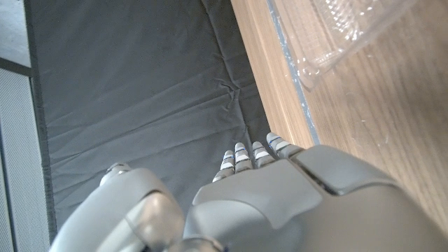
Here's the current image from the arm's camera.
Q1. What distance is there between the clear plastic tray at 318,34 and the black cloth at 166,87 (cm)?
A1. 49.6 cm.

